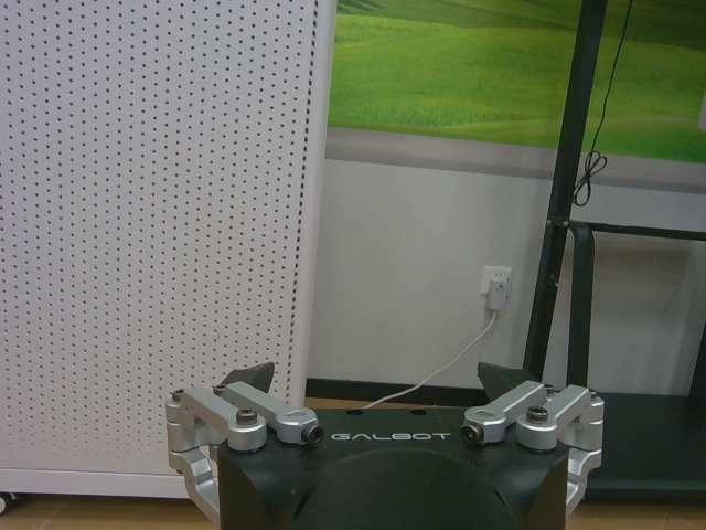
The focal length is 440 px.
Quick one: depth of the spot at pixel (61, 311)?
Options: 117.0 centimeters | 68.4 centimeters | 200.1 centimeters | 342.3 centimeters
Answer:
68.4 centimeters
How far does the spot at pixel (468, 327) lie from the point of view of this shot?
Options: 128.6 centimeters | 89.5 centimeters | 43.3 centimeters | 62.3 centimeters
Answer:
128.6 centimeters
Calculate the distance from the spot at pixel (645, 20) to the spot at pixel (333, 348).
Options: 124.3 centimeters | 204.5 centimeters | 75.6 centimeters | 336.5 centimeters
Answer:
124.3 centimeters
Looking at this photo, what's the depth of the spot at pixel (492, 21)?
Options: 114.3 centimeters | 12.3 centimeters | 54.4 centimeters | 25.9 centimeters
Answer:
114.3 centimeters
